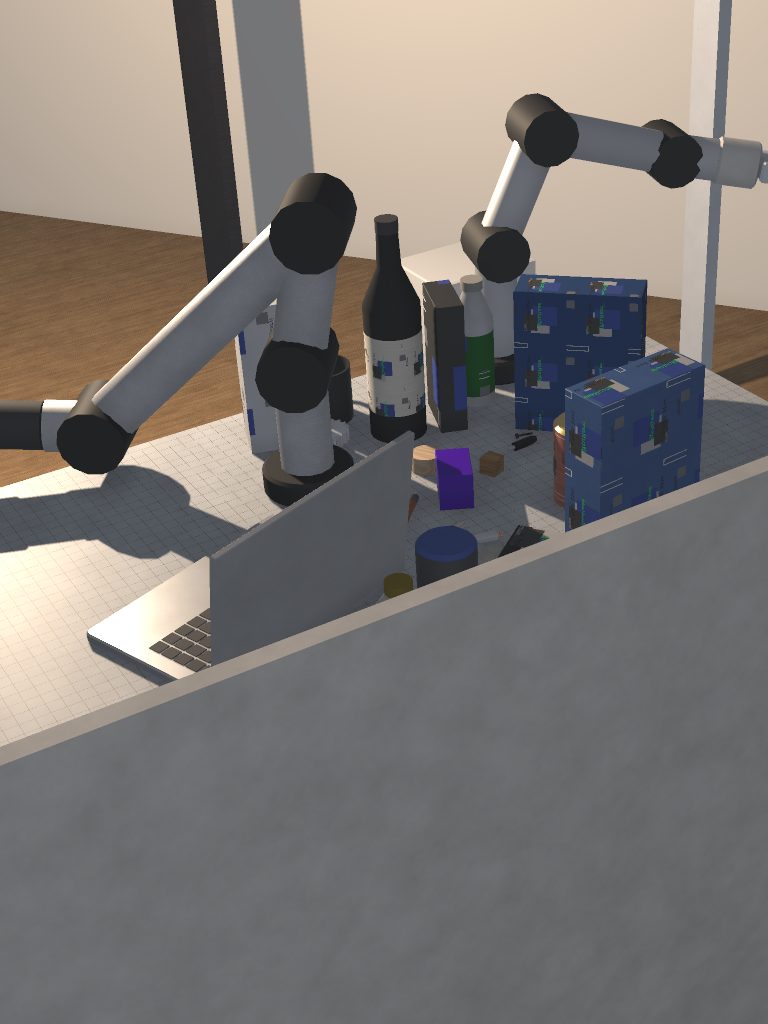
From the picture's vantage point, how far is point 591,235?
4.570 metres

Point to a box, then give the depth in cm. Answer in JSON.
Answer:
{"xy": [445, 355], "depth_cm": 204.7}

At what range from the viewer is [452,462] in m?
1.939

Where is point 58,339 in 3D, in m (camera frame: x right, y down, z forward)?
(-0.946, -0.502, 4.563)

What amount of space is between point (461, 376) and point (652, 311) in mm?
2542

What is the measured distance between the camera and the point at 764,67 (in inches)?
161.87

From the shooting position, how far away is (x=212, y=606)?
154.5 centimetres

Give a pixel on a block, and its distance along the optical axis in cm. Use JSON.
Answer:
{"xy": [454, 479], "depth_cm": 191.2}

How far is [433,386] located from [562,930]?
83.6cm

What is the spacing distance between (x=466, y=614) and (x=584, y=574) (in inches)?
4.62

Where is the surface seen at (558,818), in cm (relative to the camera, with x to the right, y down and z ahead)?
(16.0, 28.1, 143.8)

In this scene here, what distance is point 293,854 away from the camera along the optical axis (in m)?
1.281

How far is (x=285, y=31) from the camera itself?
468.1 cm

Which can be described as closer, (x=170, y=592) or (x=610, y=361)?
(x=170, y=592)

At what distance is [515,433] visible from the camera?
6.866 ft

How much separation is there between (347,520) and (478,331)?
1.741 ft

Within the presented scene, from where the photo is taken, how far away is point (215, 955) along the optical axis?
128.6cm

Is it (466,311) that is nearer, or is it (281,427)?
(281,427)

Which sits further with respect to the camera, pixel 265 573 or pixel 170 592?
pixel 170 592
